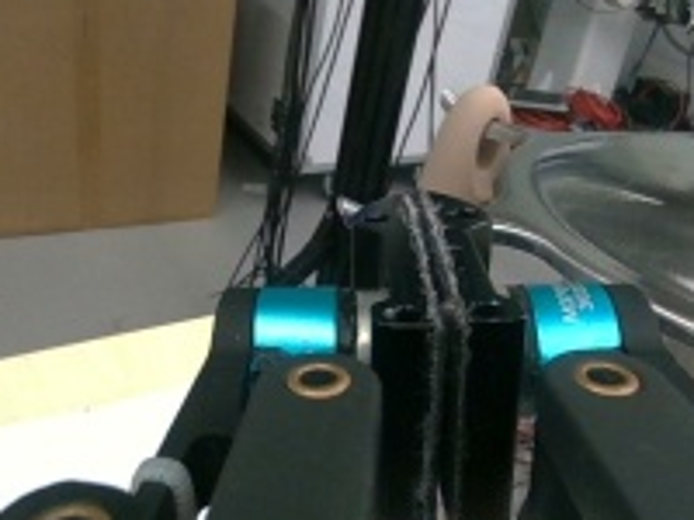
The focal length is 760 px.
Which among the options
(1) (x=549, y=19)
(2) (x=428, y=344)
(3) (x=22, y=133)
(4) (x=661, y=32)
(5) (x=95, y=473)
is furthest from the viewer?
(4) (x=661, y=32)

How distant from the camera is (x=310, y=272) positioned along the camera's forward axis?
58.34 inches

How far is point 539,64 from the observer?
2878mm

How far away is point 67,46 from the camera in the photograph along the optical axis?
5.537 ft

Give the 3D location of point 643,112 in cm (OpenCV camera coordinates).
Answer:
(114.5, -57.2, 290.3)

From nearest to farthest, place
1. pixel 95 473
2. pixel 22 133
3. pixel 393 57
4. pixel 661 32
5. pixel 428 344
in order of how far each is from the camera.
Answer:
pixel 428 344 → pixel 95 473 → pixel 393 57 → pixel 22 133 → pixel 661 32

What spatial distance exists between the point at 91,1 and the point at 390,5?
2.547ft

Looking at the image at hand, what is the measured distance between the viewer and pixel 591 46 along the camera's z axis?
2723 mm

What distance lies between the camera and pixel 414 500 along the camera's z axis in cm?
8.5

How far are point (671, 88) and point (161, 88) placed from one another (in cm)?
208.1

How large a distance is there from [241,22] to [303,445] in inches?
92.43

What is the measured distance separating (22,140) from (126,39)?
1.124 ft

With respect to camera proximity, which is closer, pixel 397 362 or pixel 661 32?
pixel 397 362

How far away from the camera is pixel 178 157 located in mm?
1961

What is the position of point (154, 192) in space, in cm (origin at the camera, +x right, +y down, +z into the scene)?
(-50.8, -18.0, 198.0)

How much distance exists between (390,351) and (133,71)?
183.9 cm

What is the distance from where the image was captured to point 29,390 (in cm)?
60.7

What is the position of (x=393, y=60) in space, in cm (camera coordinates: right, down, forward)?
(8.1, -34.7, 129.9)

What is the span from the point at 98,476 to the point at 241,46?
76.47 inches

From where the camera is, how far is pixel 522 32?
110.63 inches

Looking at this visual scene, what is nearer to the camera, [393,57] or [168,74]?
[393,57]

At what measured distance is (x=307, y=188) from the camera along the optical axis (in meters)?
2.24
